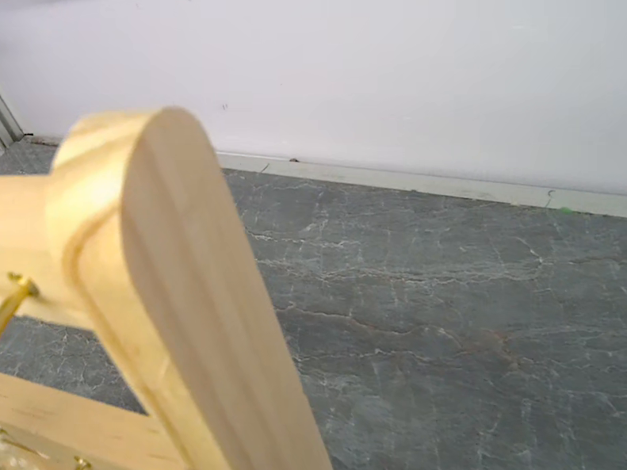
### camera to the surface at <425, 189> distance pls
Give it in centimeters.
Looks like 46.7 centimeters.

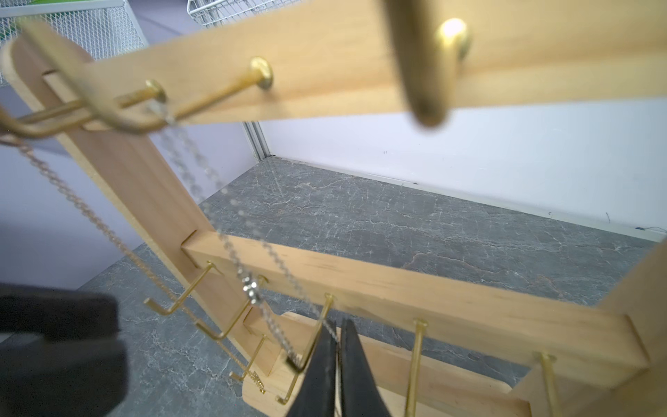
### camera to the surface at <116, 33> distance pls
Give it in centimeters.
Looks like 31.8 centimeters.

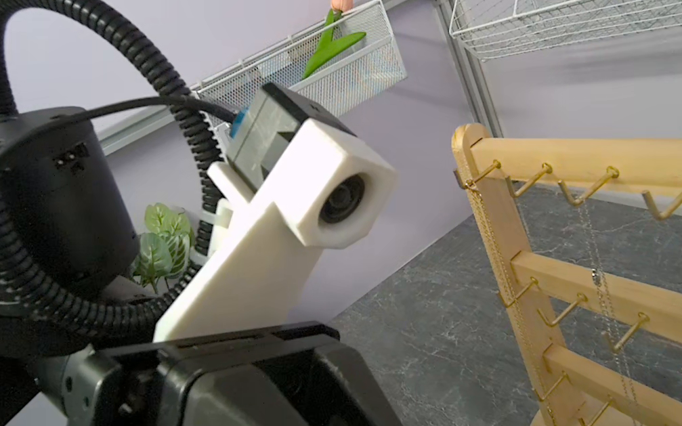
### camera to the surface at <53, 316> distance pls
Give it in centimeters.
Looks like 14.8 centimeters.

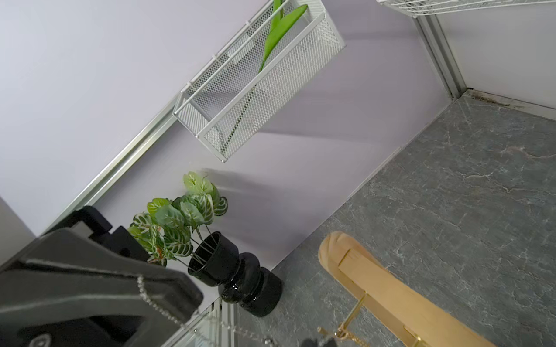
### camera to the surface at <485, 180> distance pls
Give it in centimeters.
Looks like 44.2 centimeters.

